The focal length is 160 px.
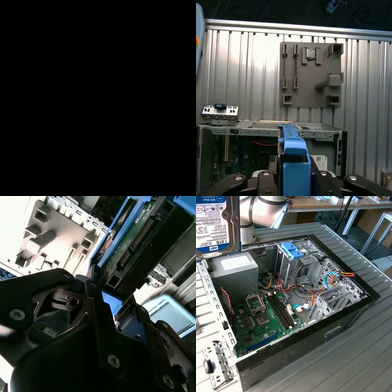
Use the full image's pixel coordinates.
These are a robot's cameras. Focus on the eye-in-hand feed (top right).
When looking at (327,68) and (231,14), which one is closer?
(327,68)

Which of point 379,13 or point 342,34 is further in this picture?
point 379,13

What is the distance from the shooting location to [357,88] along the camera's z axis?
571mm

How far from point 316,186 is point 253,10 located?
4.994 ft

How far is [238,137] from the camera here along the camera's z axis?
491 mm

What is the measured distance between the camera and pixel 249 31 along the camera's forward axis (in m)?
0.53

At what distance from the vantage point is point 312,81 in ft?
1.79

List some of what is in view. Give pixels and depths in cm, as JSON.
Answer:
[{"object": "disk", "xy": [292, 164], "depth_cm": 11.5}]

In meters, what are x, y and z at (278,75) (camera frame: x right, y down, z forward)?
(-0.053, -0.075, 0.537)

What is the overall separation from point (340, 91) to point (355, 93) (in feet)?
0.18

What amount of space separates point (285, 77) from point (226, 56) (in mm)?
206

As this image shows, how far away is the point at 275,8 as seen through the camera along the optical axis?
1369 mm

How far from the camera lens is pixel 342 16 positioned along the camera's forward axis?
1.45 meters

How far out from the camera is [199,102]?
50.1 cm

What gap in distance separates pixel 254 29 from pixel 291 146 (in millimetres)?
511

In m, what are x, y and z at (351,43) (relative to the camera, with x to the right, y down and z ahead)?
(0.198, -0.188, 0.577)

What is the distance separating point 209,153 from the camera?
0.44 m

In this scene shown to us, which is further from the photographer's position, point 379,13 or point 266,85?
point 379,13
